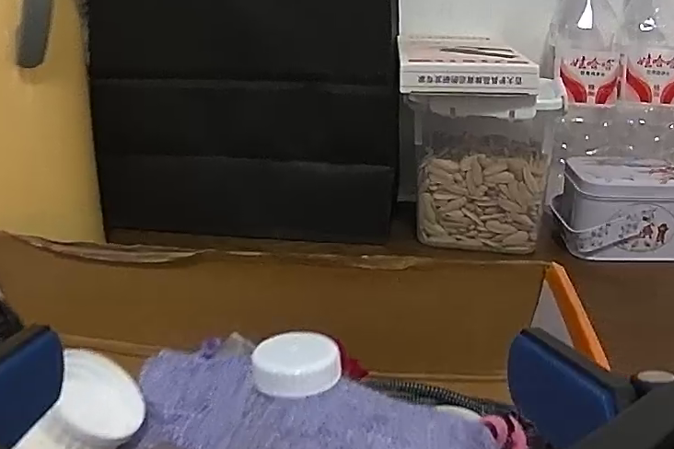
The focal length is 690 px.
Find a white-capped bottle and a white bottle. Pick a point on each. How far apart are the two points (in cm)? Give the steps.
White-capped bottle: pixel (296, 362), depth ≈ 21.7 cm
White bottle: pixel (91, 417), depth ≈ 22.8 cm
Gap across the image ≈ 7.7 cm
Depth gap = 22.8 - 21.7 = 1.1 cm
Distance = √(gap across the image² + depth gap²) = √(7.7² + 1.1²) = 7.8 cm
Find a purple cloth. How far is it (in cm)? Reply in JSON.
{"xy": [305, 445], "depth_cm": 18.6}
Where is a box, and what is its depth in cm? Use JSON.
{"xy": [267, 301], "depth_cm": 35.0}
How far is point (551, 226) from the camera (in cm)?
54.4
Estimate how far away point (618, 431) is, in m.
0.072
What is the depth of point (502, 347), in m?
0.334
